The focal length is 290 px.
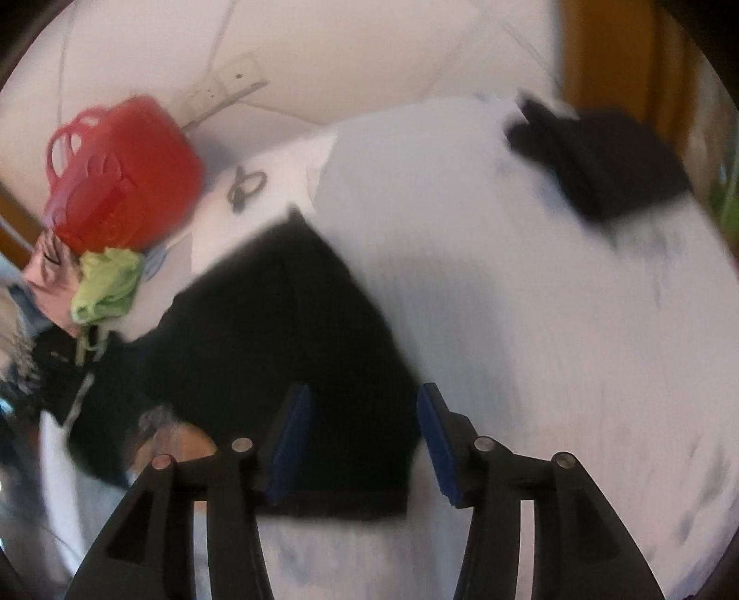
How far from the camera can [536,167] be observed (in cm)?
21.9

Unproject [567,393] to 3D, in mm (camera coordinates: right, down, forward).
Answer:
(122, 48, 136)

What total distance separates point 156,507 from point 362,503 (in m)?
0.128

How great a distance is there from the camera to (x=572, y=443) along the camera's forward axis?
0.122 meters

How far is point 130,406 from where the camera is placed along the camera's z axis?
224 mm

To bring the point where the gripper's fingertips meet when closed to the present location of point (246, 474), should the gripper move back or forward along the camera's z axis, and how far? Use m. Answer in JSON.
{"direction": "back", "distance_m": 0.061}

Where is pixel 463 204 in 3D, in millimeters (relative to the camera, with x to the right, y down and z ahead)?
(84, -94, 221)

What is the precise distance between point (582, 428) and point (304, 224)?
0.929ft

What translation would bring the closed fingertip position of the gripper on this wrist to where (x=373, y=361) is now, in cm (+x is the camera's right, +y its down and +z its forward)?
(0.4, -0.6, 5.4)

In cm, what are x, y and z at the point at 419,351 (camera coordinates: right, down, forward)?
(3.4, 2.4, 17.8)

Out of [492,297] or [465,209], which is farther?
[465,209]

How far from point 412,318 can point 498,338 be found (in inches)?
2.32

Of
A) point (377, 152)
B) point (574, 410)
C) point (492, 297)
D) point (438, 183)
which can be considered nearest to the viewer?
point (574, 410)

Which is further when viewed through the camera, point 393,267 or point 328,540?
point 393,267

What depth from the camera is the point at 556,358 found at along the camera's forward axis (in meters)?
0.147

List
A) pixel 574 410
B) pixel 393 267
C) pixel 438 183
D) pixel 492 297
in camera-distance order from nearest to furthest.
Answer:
1. pixel 574 410
2. pixel 492 297
3. pixel 393 267
4. pixel 438 183

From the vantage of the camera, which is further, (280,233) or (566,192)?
(280,233)

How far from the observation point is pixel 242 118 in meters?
0.430

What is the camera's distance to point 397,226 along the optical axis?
0.752ft

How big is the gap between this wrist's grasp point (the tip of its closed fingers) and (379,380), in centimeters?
4.8

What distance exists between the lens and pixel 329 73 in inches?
15.01

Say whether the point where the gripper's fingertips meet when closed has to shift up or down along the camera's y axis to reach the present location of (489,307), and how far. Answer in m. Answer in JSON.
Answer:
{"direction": "up", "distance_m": 0.041}

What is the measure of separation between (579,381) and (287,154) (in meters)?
0.423

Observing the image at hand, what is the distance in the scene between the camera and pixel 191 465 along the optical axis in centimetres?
6.7

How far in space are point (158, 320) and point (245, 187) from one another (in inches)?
8.16

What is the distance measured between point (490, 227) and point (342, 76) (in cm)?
44.0

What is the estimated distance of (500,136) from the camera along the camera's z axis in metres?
0.253
